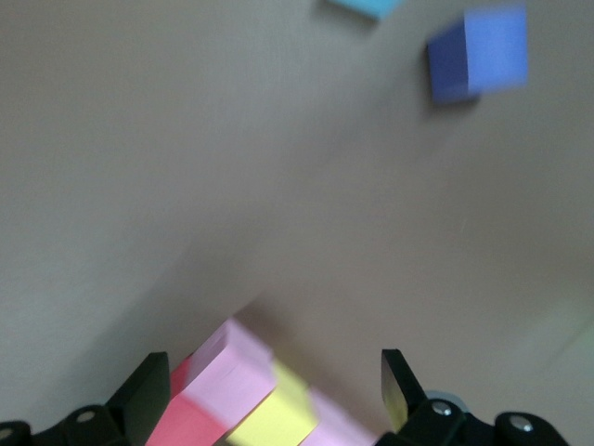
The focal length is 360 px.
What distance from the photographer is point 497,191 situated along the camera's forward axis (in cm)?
40.3

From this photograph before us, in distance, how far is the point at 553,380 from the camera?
47.5 centimetres

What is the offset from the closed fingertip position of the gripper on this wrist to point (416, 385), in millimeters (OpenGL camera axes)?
(50, 6, 45)

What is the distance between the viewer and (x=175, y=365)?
14.84 inches

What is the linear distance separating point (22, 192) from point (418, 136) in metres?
0.381

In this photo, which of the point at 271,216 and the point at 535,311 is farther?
the point at 535,311

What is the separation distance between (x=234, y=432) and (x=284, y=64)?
34.9 centimetres

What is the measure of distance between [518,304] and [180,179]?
0.420 metres

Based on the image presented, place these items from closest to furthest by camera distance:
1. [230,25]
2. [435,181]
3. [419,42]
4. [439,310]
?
[230,25] < [419,42] < [435,181] < [439,310]

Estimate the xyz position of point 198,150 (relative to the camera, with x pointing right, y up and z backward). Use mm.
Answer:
(-95, 70, -338)

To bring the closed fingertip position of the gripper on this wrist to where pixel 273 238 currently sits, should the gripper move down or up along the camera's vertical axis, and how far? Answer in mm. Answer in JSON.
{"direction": "up", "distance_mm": 46}

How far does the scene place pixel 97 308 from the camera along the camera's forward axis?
13.80 inches

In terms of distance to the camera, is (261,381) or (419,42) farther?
(419,42)

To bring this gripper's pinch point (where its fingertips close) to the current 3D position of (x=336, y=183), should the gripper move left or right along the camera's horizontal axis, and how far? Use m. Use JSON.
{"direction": "right", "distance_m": 0.049}

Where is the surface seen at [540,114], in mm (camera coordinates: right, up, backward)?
(267, 121, -393)

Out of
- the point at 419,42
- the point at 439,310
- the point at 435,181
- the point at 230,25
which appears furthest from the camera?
the point at 439,310

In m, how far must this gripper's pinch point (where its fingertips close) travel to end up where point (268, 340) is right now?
0.236

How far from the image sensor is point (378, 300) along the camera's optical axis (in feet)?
1.322

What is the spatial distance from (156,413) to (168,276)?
234 mm

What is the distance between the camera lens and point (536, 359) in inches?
18.19

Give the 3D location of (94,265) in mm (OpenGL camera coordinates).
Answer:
(-196, -39, -342)

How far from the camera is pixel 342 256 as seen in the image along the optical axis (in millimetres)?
385

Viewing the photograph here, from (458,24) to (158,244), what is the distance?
339mm

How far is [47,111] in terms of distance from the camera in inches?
12.19

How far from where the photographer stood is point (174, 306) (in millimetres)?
363

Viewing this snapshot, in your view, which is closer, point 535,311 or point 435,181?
point 435,181

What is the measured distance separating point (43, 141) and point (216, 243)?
0.177m
